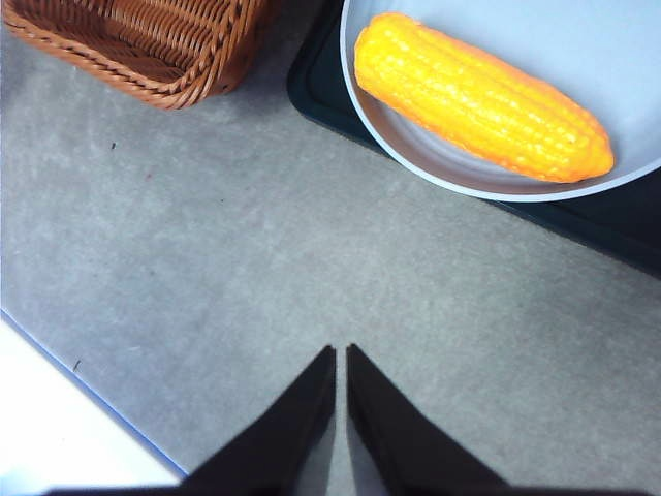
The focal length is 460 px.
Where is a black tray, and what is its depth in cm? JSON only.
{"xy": [321, 84], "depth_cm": 28.7}
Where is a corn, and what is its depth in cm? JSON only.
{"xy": [480, 94], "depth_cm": 21.3}
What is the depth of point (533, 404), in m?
0.228
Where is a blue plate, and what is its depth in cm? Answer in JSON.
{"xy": [620, 42], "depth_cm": 23.4}
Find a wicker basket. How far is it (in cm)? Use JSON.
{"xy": [156, 47], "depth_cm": 32.8}
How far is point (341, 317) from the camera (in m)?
0.265
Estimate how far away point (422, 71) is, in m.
0.221
